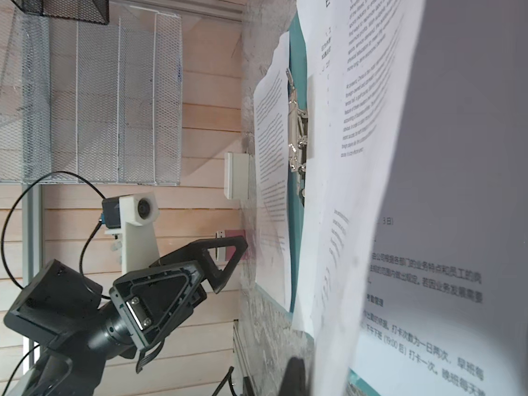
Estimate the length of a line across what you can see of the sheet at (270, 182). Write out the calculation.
Actual span: about 30.1 cm
Edges: (269, 66), (272, 298)
Span in the image = sqrt((272 - 269)^2 + (298 - 66)^2) = 232 px
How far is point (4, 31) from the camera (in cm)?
59.5
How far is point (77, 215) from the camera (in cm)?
70.5
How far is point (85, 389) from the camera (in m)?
0.35
